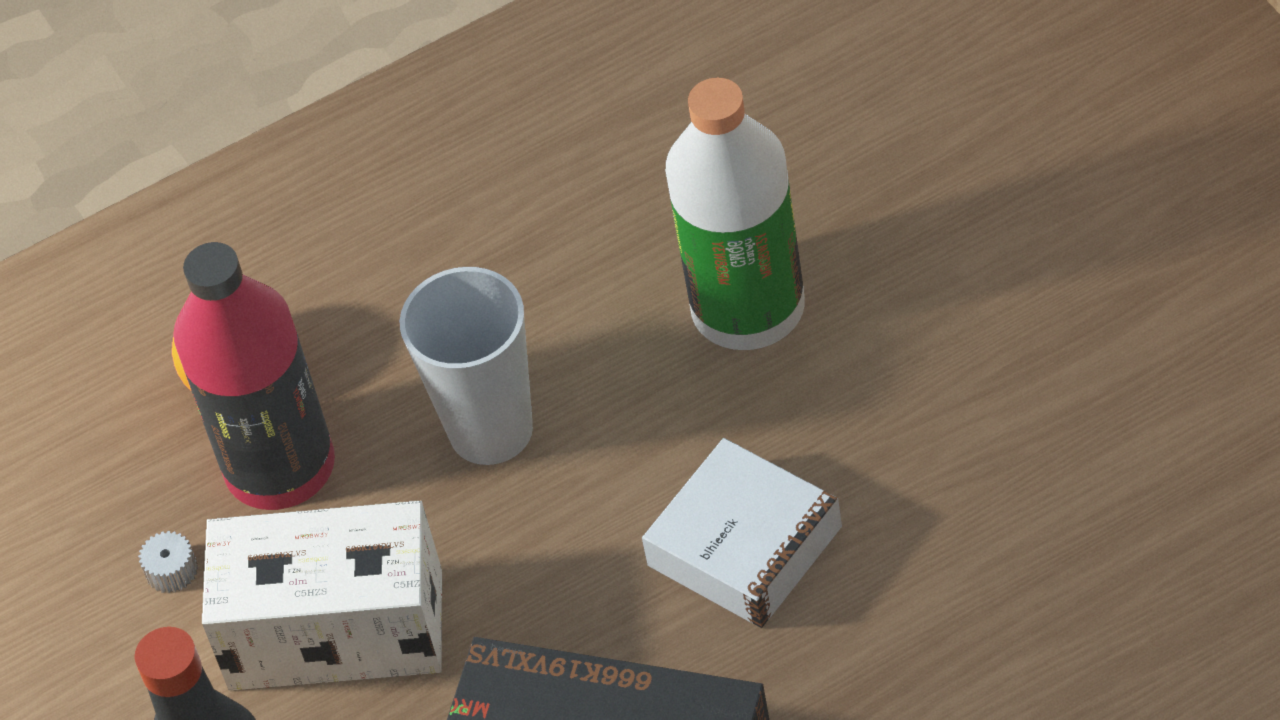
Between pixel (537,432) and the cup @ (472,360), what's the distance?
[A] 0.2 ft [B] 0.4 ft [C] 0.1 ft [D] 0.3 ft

A

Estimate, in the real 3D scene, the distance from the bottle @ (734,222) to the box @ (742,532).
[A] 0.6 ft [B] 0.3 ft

A

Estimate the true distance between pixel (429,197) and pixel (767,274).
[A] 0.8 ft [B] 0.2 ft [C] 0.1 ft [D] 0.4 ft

A

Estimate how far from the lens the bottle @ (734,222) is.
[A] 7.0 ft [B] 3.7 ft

A

